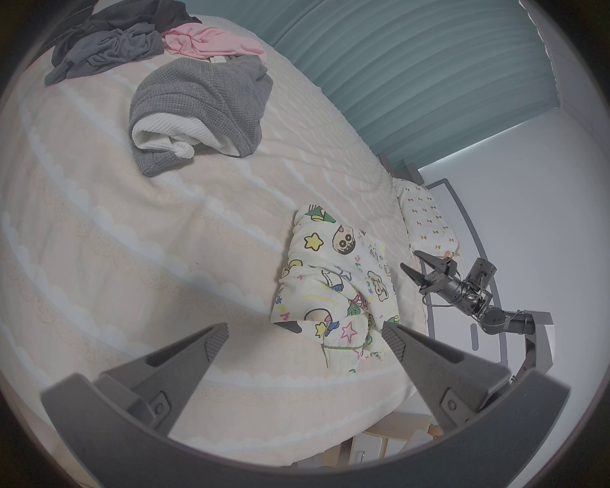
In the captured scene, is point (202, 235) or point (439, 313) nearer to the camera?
point (202, 235)

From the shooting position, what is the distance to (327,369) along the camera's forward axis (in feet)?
0.650

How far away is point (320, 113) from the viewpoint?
1.806ft

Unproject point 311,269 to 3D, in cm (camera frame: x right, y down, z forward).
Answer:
(0.8, 2.7, 17.5)

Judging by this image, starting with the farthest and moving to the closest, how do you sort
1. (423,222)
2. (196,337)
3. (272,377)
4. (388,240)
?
(423,222), (388,240), (272,377), (196,337)

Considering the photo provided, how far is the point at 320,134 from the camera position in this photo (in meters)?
0.455

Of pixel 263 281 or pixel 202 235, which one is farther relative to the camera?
pixel 263 281

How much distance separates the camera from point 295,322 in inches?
7.20

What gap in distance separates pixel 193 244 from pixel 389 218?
719 mm

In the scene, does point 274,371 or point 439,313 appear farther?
point 439,313

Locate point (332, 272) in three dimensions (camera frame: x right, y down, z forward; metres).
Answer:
(0.032, 0.031, 0.182)

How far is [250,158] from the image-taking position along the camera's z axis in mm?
222

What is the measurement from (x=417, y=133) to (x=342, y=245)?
67.02 inches

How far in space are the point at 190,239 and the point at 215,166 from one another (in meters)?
0.100

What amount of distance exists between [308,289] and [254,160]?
0.199 m

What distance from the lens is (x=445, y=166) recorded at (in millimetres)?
1197

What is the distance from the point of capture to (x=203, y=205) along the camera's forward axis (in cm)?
15.7

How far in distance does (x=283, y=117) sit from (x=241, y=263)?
0.369m

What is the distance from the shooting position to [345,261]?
20.2 cm

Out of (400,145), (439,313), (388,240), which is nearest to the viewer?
(388,240)

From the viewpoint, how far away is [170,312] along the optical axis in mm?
106

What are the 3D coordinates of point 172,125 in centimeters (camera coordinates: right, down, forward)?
(-12.3, -11.1, 10.6)

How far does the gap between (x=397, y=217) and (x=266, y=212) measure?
84.8 centimetres
